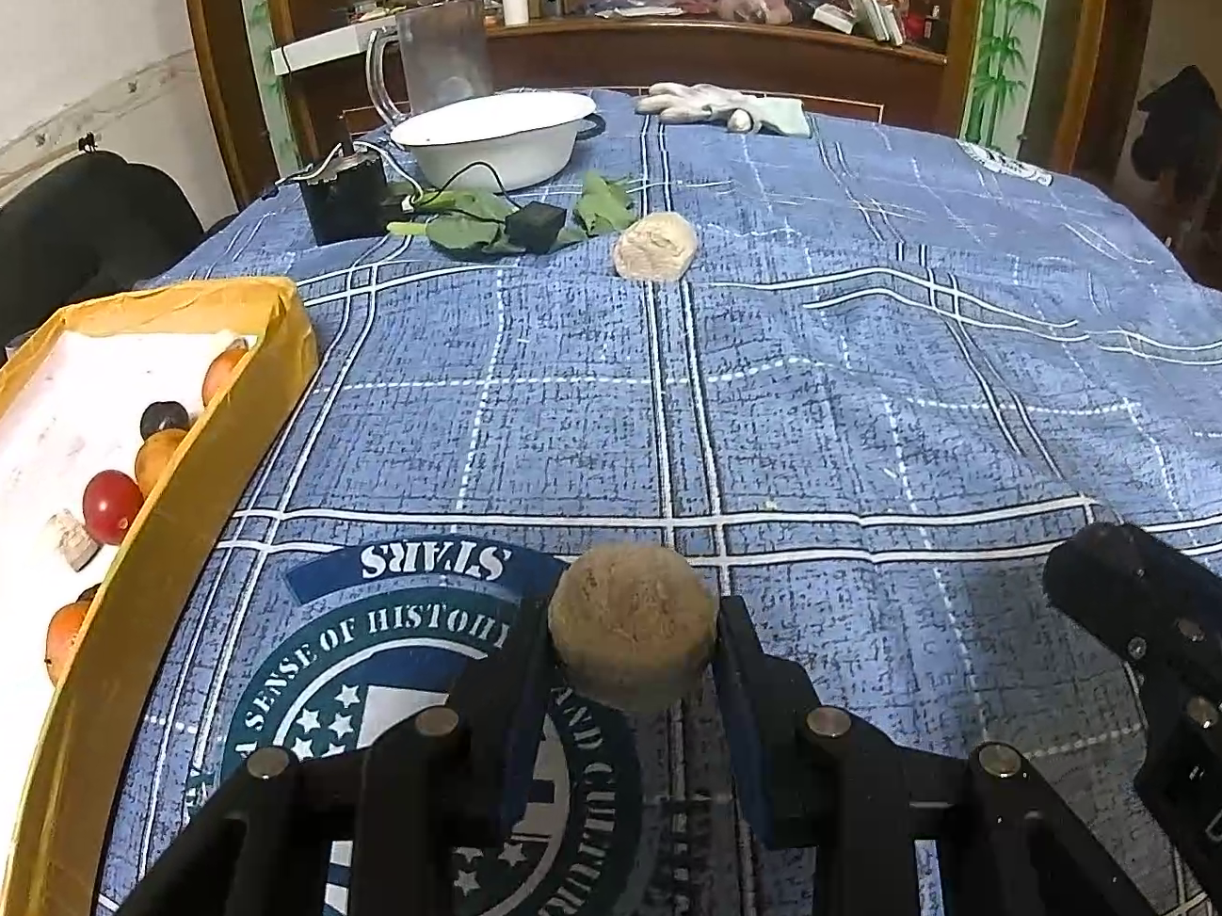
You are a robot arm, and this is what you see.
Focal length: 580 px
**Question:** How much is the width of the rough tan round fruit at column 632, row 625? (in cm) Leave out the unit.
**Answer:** 3.0

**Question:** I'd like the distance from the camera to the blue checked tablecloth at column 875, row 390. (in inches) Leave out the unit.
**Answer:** 8.7

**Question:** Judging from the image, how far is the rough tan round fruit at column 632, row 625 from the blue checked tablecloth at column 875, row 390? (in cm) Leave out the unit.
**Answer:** 16.8

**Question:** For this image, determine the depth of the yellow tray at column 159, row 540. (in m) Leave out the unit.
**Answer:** 0.139

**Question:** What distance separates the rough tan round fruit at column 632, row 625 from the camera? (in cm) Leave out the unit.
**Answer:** 9.9

